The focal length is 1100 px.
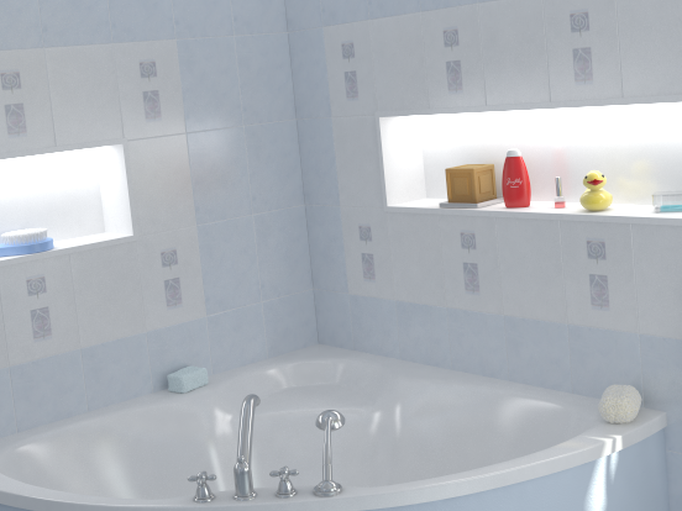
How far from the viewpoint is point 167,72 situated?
3.80 metres

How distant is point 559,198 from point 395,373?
86 cm

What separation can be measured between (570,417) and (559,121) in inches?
36.5

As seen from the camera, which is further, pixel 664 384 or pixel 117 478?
pixel 117 478

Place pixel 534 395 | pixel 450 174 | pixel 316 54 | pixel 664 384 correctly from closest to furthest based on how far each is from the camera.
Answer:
pixel 664 384, pixel 534 395, pixel 450 174, pixel 316 54

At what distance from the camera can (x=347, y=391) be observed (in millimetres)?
3954

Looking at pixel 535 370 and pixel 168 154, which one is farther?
pixel 168 154

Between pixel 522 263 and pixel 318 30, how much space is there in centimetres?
120

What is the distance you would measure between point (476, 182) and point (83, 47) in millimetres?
1376

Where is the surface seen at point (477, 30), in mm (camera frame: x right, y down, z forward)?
(430, -710, 3424)

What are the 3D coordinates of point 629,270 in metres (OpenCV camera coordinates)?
(0.82, 0.04, 3.17)

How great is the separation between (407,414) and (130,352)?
3.18ft

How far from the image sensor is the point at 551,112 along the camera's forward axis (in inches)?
138

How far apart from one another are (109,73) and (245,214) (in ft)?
2.46

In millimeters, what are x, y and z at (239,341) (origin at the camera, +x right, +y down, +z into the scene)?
(-378, 317, 4079)

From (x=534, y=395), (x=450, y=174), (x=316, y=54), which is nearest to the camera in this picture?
(x=534, y=395)

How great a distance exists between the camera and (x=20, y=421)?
353 centimetres

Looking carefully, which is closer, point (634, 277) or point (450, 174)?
point (634, 277)

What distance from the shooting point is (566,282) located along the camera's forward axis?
335cm

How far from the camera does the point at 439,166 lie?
12.9 ft

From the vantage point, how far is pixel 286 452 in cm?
377

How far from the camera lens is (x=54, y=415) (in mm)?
3613

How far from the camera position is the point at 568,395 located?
339cm
